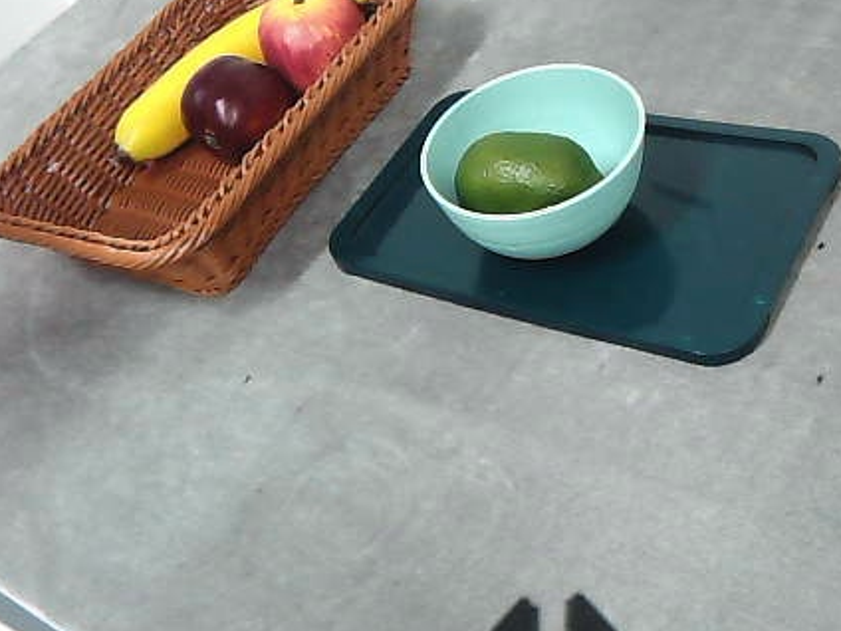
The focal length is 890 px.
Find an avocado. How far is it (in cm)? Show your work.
Pixel: (524, 169)
Edges: (457, 172), (600, 172)
Size in the image = 600 - 457 = 143 px
True size ≈ 7.6 cm
Distance = focal length · true size / size in the image = 890 · 7.6 / 143 = 47.3 cm
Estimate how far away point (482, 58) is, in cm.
62.6
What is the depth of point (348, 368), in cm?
48.1
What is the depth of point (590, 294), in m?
0.47
